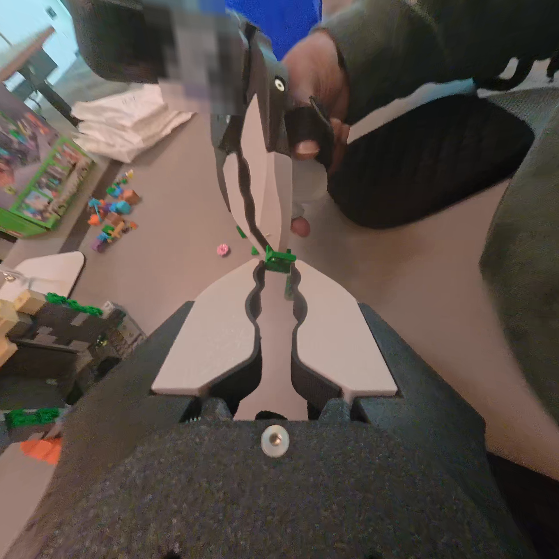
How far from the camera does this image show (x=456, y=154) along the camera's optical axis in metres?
0.22

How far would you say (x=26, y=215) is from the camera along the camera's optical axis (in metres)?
0.39

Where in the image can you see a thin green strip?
[289,287]

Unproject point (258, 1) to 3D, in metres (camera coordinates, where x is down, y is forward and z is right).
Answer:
(-0.437, 0.369, -0.033)

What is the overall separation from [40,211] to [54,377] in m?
0.32

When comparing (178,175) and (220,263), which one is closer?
(220,263)

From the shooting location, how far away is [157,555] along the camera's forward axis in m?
0.04

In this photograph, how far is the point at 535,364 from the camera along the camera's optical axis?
14.6cm

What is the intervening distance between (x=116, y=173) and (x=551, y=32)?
0.61 meters

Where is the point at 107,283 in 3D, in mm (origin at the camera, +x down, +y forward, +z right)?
(5, 322, -236)

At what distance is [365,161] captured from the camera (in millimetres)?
255

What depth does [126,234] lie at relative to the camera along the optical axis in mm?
358

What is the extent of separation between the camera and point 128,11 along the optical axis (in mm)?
123

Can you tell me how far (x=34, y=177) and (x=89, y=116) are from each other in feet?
0.57

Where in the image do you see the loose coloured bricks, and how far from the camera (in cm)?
[113,208], 37.3 cm

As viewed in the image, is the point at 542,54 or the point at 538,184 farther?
the point at 542,54

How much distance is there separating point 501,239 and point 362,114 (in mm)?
161

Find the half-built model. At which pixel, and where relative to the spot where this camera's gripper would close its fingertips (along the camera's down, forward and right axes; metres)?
(60,333), offset (0.065, 0.100, -0.227)

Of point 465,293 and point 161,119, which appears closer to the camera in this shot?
point 465,293

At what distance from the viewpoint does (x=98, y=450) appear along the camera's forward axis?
5.0 centimetres

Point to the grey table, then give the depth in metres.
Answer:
(392, 287), 0.209 metres
